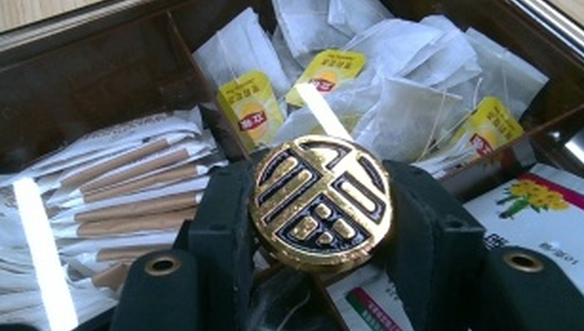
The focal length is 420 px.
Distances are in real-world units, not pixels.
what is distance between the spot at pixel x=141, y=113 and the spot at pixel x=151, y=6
About 0.057 meters.

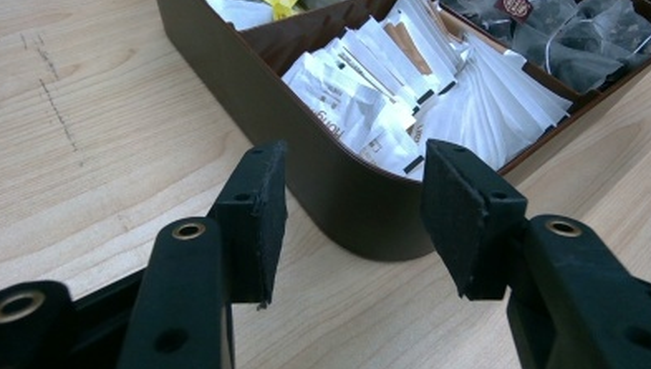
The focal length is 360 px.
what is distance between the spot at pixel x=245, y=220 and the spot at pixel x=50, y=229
About 0.133 meters.

